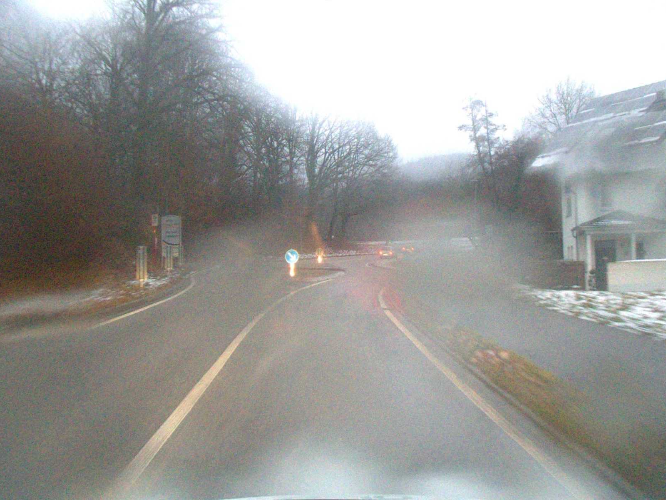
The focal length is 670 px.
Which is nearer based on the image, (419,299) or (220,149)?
(419,299)

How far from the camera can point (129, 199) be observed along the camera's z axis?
35.7m

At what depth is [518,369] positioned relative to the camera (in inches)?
305

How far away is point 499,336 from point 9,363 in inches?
291

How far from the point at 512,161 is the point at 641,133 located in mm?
22805

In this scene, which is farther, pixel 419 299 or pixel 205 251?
pixel 205 251

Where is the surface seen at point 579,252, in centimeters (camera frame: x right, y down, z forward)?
(1364, 12, 3740)

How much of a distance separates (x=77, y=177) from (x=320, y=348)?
34.7 ft

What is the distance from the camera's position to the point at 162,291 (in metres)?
20.3

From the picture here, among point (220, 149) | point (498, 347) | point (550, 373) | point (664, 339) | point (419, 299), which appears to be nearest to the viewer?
point (550, 373)

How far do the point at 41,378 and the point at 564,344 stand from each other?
698 centimetres

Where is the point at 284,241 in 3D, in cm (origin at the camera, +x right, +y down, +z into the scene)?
(-216, -35, 3009)

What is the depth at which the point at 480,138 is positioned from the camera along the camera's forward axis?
187 ft

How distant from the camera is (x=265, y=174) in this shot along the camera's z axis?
34.2m

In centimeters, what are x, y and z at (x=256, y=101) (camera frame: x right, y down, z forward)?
(-406, -751, 3574)

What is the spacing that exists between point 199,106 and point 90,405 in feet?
97.6

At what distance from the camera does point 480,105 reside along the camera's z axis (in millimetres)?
60192

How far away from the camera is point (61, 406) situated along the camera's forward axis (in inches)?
254

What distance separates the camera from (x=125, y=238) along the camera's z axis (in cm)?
3519

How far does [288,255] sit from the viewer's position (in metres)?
30.2

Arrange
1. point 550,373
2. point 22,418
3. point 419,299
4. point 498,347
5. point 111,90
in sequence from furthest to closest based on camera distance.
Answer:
point 111,90, point 419,299, point 498,347, point 550,373, point 22,418

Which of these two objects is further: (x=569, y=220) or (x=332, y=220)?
(x=569, y=220)

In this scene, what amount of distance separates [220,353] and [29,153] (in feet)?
30.1
